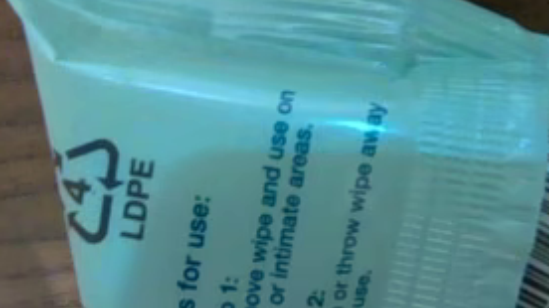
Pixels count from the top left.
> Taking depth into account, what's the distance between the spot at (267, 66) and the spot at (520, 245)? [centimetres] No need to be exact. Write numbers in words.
Three centimetres.
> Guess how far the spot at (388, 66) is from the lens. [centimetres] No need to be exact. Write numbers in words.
Six centimetres.
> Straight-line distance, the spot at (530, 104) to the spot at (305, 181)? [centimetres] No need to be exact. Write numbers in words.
Two centimetres.
